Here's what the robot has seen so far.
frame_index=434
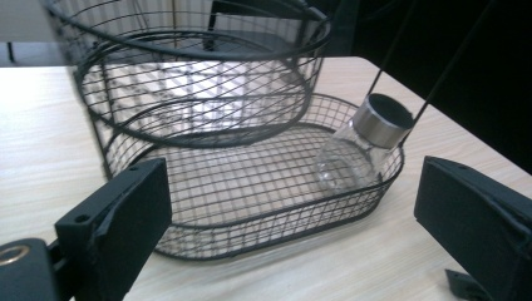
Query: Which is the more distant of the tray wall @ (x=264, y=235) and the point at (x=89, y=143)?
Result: That would be the point at (x=89, y=143).
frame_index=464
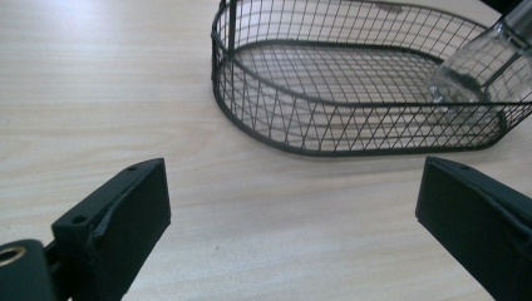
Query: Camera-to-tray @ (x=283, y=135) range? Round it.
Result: About 0.23 m.
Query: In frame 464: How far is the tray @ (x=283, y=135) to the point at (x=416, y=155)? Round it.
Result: roughly 0.12 m
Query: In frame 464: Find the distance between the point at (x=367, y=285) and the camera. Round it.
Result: About 0.16 m from the camera.
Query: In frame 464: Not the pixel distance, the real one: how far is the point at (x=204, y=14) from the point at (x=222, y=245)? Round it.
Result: That's roughly 0.29 m.
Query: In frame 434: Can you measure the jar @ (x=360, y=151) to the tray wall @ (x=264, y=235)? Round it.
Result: Roughly 0.12 m in a straight line.
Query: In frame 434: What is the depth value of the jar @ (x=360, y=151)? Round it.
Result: 0.26 m, roughly.
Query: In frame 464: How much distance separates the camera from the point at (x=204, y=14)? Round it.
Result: Estimated at 0.34 m.
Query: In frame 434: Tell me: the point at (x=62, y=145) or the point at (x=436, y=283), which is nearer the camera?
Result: The point at (x=436, y=283).
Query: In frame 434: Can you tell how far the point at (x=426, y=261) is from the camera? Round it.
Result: Maybe 0.27 m.
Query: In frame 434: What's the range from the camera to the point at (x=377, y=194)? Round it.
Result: 0.29 m.
